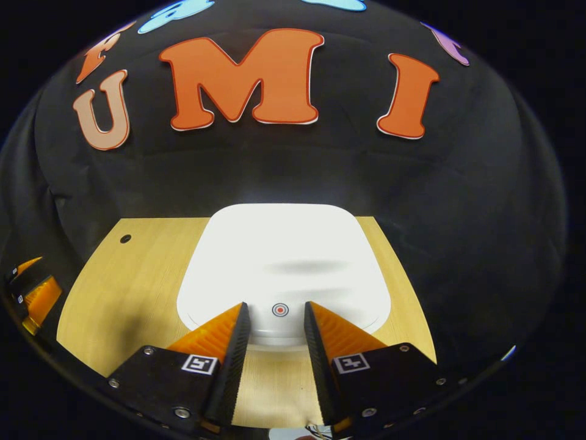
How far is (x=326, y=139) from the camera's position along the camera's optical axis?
0.44 meters

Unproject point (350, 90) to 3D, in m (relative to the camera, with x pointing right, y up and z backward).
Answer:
(0.137, 0.324, -0.329)

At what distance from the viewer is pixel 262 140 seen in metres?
0.44

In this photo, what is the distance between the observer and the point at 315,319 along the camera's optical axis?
0.11 m

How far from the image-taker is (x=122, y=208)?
0.60 m

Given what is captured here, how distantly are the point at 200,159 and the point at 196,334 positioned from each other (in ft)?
1.66

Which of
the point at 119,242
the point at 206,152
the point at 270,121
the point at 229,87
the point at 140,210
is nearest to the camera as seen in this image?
the point at 229,87

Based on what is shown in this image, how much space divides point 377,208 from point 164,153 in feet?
2.33

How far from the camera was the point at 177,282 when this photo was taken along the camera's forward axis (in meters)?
0.46

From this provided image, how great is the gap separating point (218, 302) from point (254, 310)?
0.04 meters

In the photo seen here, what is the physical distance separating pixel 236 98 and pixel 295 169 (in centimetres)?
26.2

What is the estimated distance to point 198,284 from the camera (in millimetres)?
162

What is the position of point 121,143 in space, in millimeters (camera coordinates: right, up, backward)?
(-509, 277, -371)

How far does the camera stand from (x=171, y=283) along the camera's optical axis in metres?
0.45

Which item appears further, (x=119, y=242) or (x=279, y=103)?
(x=119, y=242)

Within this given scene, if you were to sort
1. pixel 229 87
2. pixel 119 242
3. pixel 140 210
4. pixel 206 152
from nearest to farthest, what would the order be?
pixel 229 87
pixel 206 152
pixel 119 242
pixel 140 210

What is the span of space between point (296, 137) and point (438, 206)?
56.0 centimetres

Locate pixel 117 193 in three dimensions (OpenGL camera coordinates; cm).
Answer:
(-68.6, 13.1, -53.2)

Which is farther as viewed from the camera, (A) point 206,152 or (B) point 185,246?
(B) point 185,246

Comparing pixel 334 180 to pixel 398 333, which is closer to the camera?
pixel 398 333

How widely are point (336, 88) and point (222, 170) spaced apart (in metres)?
0.38

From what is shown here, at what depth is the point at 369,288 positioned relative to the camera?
16.8 cm

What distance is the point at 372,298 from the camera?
0.522ft
